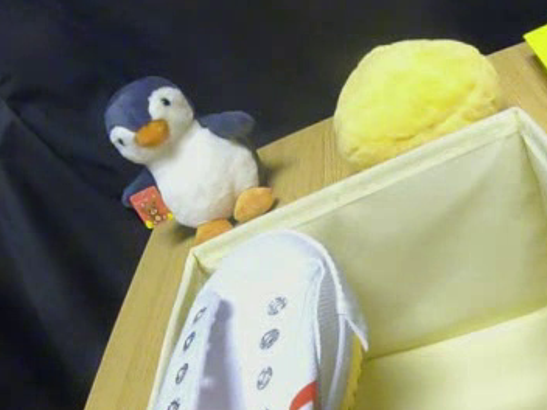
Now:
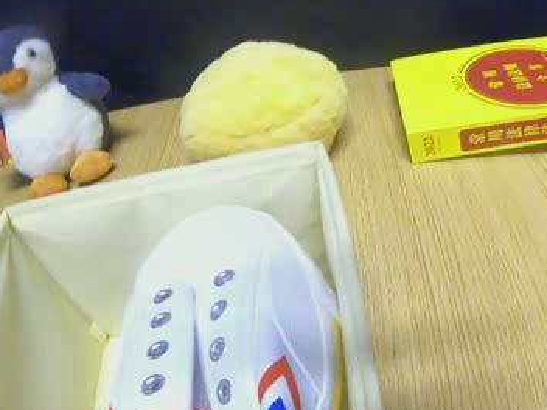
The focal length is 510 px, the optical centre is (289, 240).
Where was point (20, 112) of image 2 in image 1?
[169, 164]
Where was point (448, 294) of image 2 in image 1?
out of view
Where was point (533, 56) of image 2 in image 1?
out of view
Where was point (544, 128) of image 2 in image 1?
out of view
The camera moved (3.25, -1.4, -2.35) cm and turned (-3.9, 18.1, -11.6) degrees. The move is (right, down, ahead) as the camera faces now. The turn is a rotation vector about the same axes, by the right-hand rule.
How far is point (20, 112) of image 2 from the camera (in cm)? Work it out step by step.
Same point in image 1: (169, 164)
Lens distortion: too large to triangulate
Estimated depth ≈ 51.5 cm
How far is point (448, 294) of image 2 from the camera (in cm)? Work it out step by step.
Same point in image 1: out of view, so can't triangulate
Estimated depth ≈ 36.2 cm
